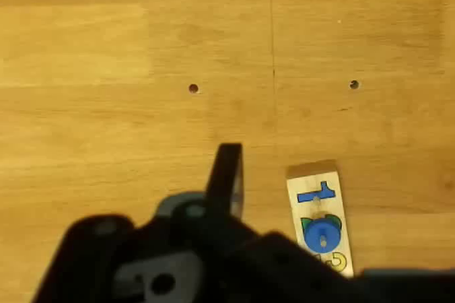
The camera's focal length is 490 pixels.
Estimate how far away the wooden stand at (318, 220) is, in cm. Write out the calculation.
True size ≈ 5.6 cm
Edges: (293, 224), (345, 216)
Size in the image = √((345 − 293)² + (224 − 216)²) = 53 px
Depth = focal length × true size / size in the image = 490 × 5.6 / 53 = 51.8 cm
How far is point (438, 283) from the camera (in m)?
0.09
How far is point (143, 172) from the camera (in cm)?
51.5
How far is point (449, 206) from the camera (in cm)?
52.6
